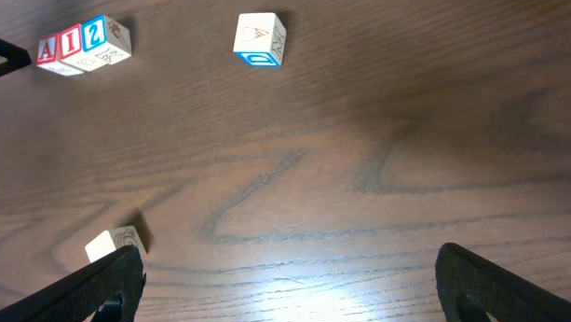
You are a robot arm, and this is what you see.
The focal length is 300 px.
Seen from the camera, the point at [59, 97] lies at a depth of 12.8in.
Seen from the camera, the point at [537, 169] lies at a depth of 7.3in.
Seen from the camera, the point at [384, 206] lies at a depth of 8.4in.
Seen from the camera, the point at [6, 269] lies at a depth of 13.0in.
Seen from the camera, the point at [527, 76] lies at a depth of 7.5in.
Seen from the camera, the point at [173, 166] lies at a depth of 10.7in.
